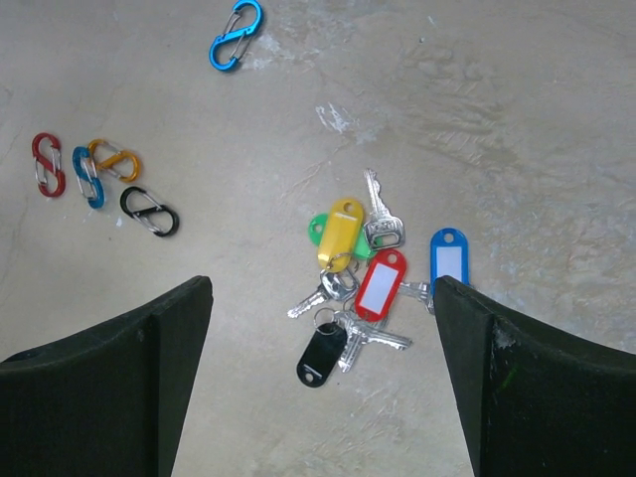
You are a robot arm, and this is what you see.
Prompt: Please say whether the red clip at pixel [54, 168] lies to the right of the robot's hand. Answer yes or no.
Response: no

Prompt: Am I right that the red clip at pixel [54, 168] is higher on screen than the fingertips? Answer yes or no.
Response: yes

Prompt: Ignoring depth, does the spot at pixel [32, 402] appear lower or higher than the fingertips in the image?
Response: lower

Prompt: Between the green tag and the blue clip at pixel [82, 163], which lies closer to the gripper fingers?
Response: green tag

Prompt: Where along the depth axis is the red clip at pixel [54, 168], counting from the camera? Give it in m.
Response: 0.308

